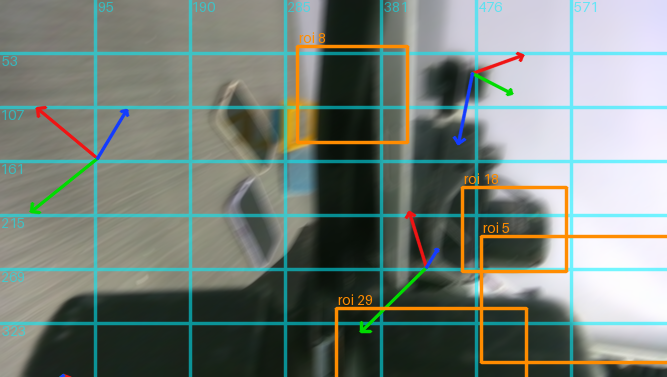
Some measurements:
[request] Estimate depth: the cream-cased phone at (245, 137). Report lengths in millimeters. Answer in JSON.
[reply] {"result_mm": 533}
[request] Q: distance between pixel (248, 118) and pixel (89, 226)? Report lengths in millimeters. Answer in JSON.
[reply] {"result_mm": 287}
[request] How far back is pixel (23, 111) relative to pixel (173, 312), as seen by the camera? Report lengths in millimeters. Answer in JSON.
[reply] {"result_mm": 225}
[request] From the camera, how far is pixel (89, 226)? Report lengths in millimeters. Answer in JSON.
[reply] {"result_mm": 307}
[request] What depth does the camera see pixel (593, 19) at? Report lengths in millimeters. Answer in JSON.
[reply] {"result_mm": 617}
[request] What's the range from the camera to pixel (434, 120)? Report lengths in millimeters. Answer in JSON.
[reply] {"result_mm": 229}
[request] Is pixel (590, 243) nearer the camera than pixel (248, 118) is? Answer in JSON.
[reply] {"result": false}
